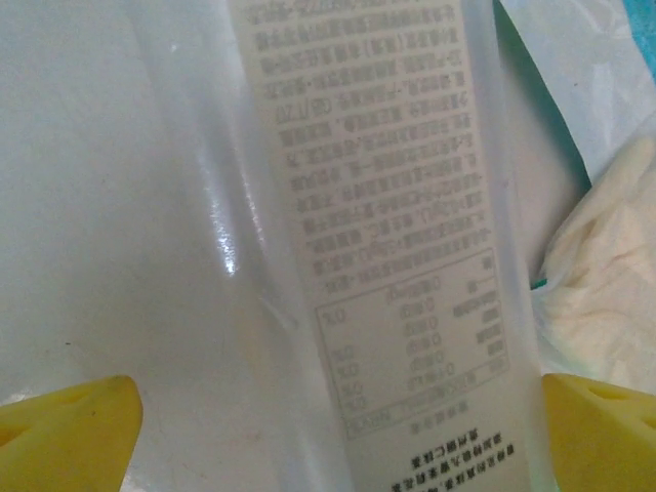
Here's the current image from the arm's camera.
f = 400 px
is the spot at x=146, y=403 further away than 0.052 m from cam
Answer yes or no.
Yes.
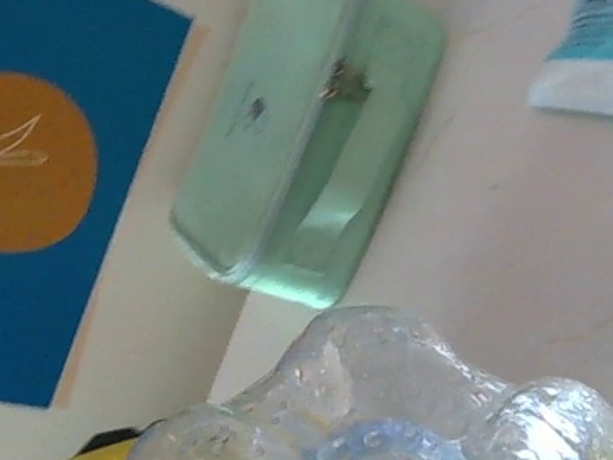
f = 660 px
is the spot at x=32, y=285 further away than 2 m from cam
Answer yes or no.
No.
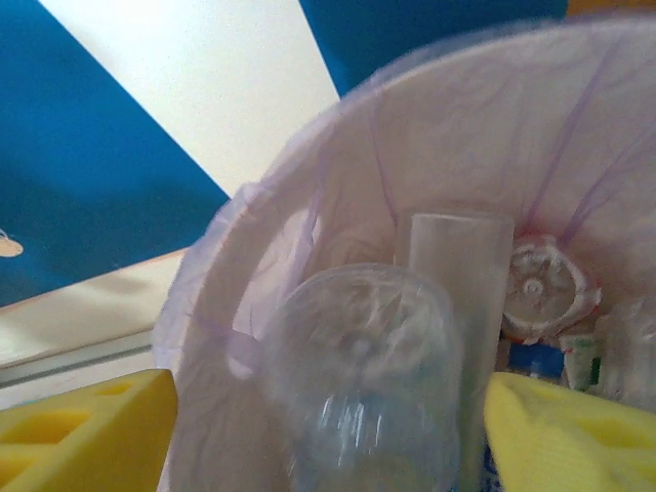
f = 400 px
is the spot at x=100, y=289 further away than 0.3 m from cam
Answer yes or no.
Yes.
